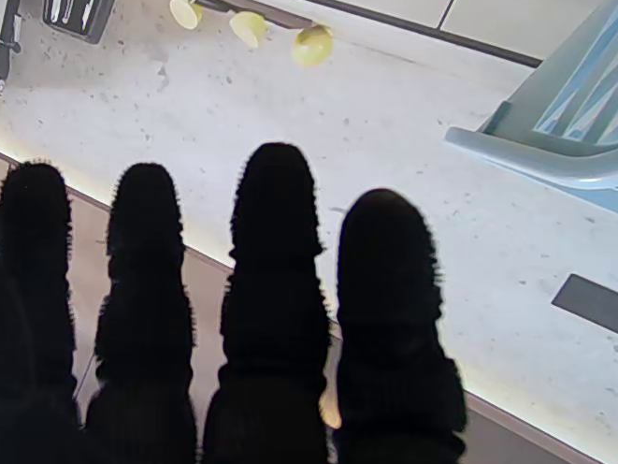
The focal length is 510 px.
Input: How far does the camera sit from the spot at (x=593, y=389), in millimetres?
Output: 604 millimetres
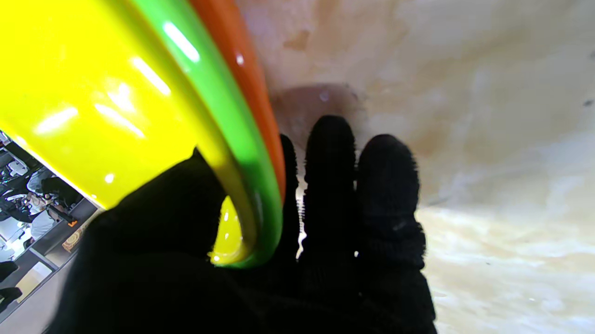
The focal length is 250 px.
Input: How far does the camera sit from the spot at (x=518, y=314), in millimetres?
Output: 147 millimetres
